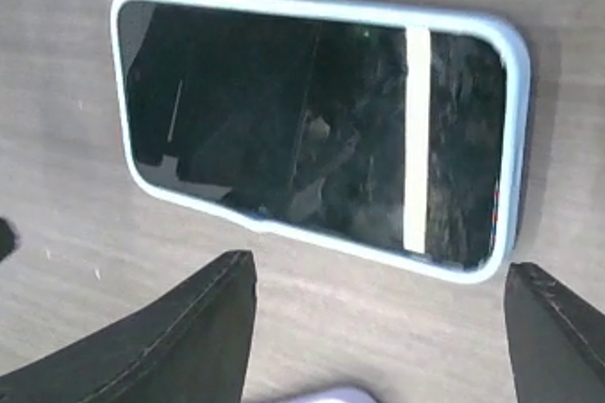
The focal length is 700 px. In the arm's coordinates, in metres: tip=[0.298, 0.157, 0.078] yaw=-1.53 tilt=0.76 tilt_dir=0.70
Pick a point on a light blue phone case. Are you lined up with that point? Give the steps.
Light blue phone case: pixel (518, 122)
Where the gripper would land if lowered straight down: (479, 206)
Gap right in the picture ≈ 0.010 m
Gap up in the picture ≈ 0.025 m
Picture right, in the arm's axes = (cos(yaw), sin(yaw)) = (cos(-1.53), sin(-1.53)) = (0.041, -0.999)
Picture up, in the arm's axes = (-sin(yaw), cos(yaw)) = (0.999, 0.041)
Move = gap right * picture right + gap up * picture up = 0.010 * (0.041, -0.999) + 0.025 * (0.999, 0.041) = (0.025, -0.009) m
Goal = tip + move = (0.298, 0.157) + (0.025, -0.009) = (0.323, 0.148) m
Distance to move = sqrt(0.025^2 + (-0.009)^2) = 0.027 m
Lined up (within 0.02 m)? 0.027 >= 0.02, so no
